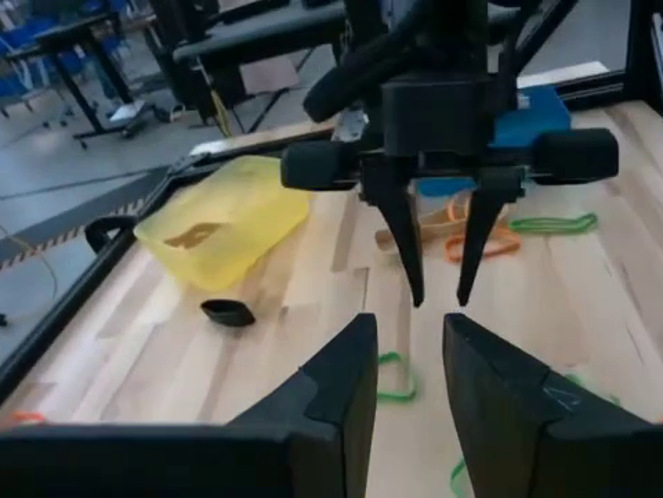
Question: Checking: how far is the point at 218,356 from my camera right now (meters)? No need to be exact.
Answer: 0.43 meters

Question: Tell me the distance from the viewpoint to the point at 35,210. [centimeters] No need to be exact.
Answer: 356 centimeters

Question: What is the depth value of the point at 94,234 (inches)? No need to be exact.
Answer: 27 inches

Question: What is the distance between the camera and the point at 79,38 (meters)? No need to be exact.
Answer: 4.18 meters

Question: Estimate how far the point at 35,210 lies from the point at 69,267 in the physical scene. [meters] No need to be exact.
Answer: 1.22 meters

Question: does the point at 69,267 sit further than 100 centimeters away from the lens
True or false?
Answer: true

